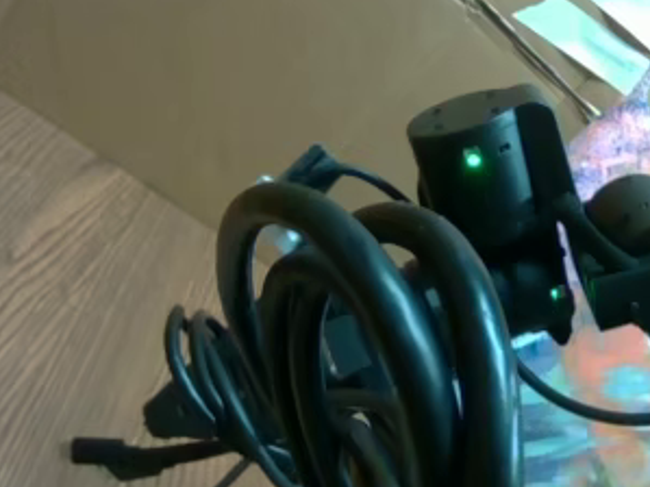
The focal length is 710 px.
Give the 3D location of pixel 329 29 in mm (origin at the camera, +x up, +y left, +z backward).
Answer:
(247, -9, -847)

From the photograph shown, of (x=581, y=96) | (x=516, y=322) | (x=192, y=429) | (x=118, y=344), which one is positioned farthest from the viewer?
(x=581, y=96)

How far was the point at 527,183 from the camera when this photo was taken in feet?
1.096

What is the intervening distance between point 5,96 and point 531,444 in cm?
92.5

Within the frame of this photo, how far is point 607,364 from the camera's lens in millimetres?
1081

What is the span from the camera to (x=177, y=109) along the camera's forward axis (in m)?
0.904

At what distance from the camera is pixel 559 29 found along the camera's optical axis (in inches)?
32.75

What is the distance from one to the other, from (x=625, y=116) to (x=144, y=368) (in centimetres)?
65.8

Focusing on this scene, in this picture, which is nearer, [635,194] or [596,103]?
[635,194]

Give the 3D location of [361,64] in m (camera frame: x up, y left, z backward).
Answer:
(0.214, -0.047, -0.865)

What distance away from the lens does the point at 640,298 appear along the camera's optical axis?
325mm

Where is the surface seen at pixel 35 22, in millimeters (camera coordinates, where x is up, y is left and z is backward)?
(242, 313, -864)

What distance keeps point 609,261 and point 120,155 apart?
72.8cm

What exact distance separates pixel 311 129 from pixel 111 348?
0.368m

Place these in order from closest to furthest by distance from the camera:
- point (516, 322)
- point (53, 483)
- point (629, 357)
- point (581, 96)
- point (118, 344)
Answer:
point (516, 322) → point (53, 483) → point (118, 344) → point (581, 96) → point (629, 357)

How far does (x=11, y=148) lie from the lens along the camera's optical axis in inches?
32.65

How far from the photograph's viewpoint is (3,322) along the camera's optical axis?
2.103 ft

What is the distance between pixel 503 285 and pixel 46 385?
0.427 meters

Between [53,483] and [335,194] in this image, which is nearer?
[53,483]

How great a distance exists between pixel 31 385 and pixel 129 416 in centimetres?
8.3

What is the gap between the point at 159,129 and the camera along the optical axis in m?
0.917

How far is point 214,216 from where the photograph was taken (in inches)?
38.19
